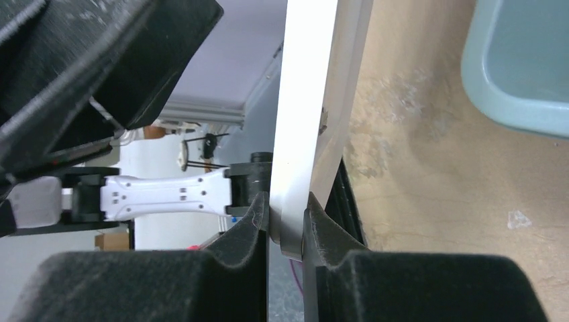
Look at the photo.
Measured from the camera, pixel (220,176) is 37.0 cm away.
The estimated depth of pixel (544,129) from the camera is 10.6 cm.
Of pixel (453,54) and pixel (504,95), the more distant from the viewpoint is pixel (453,54).
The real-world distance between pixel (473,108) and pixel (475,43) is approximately 16.6 cm.
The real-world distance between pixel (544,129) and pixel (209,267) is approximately 12.8 cm.
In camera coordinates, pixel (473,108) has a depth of 26.7 cm.
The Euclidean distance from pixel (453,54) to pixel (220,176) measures 29.1 cm.
